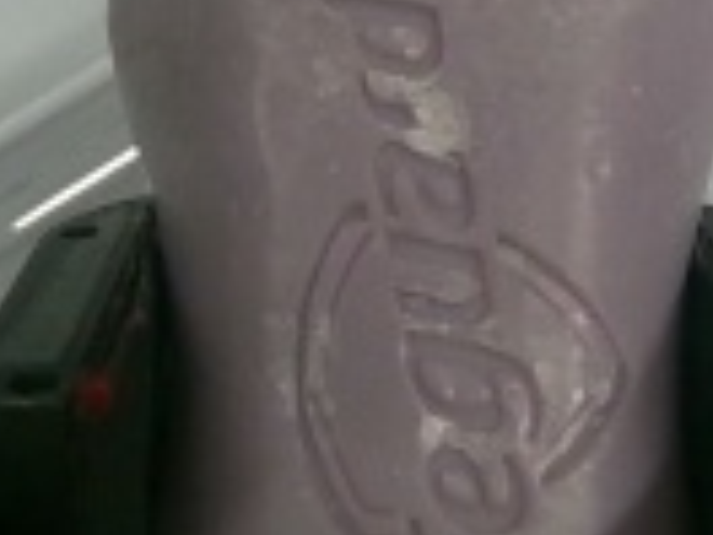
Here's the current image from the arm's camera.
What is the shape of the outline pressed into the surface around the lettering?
A broken, pointed oval
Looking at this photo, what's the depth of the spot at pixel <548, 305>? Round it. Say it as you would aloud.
seven centimetres
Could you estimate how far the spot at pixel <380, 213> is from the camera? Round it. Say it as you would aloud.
seven centimetres
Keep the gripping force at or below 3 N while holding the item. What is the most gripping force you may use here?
3 N
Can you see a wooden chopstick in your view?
No, there is no wooden chopstick in view.
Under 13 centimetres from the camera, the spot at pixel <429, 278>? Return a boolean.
true
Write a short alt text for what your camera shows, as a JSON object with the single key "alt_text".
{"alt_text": "Close-up of a greyish-purple bar with stamped lettering between dark gripper fingers"}
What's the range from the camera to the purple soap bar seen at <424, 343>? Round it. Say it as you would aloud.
seven centimetres
